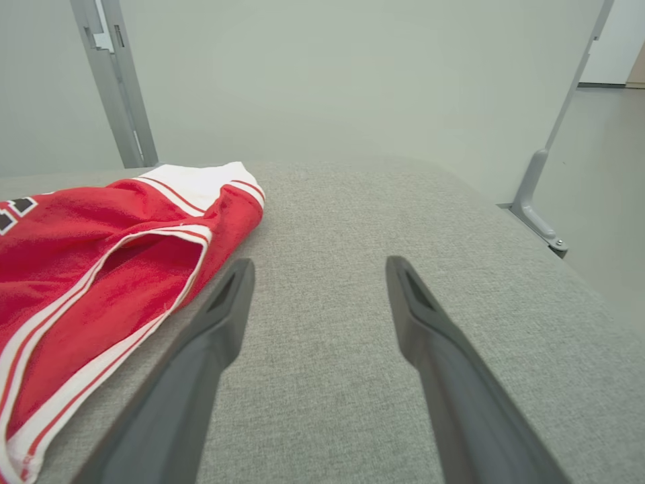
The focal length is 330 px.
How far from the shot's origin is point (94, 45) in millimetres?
560

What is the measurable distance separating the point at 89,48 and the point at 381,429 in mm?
741

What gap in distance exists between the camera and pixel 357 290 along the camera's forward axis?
0.799 ft

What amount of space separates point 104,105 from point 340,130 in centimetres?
48.6

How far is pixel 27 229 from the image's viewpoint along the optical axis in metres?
0.199

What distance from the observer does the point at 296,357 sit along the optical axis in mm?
196

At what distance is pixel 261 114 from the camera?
0.701 meters

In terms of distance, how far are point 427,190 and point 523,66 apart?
583mm

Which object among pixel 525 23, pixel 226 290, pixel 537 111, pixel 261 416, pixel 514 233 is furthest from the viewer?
pixel 537 111

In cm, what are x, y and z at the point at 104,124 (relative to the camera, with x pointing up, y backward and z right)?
(23.6, -63.5, -43.6)

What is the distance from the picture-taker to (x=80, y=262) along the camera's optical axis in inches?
8.61

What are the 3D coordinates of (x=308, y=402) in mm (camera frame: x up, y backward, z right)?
(-86, -176, -7)

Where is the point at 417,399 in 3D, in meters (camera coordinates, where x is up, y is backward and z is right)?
(-0.086, -0.182, 0.051)

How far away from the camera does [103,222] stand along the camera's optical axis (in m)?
0.230

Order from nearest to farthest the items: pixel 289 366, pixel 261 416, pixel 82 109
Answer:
pixel 261 416 < pixel 289 366 < pixel 82 109

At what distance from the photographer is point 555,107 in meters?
0.814

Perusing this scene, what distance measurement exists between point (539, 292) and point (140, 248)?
0.304 meters

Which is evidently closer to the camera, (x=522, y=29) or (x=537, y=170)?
(x=522, y=29)

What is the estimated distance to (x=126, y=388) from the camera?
0.172m

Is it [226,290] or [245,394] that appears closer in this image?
[226,290]

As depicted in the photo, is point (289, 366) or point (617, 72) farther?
point (617, 72)

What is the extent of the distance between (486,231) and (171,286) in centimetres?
28.5

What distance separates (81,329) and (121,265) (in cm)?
4.9
